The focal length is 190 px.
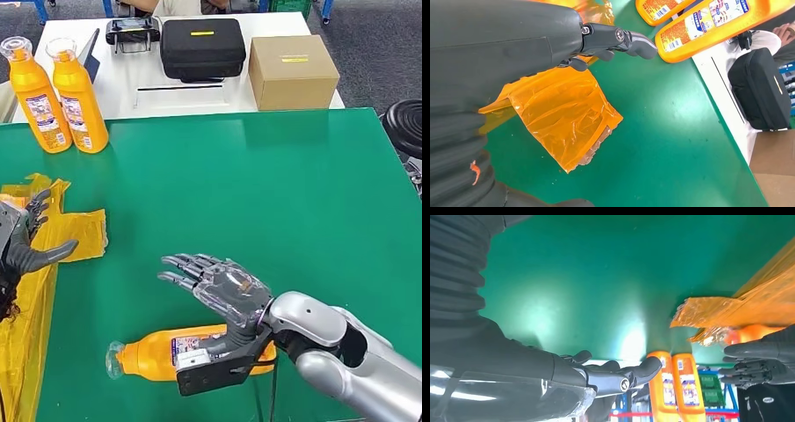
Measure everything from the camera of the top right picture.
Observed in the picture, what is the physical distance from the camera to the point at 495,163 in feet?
0.675
